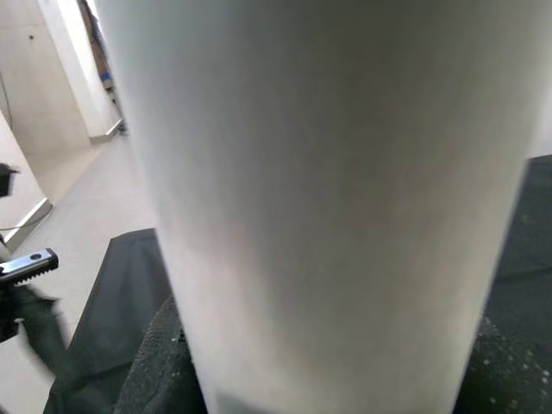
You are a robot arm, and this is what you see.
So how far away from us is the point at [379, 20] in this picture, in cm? The camera sees the point at [379, 20] at a depth of 3.7 cm.
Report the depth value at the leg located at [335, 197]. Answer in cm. The leg located at [335, 197] appears at a camera distance of 4.6 cm.
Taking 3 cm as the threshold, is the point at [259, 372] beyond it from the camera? yes
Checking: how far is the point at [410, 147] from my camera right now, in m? Seen from the camera, the point at [410, 147] lies at a depth of 0.043 m.
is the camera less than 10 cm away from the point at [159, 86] yes
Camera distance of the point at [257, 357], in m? Along the camera's viewing axis, the point at [257, 357] is 0.061 m out.
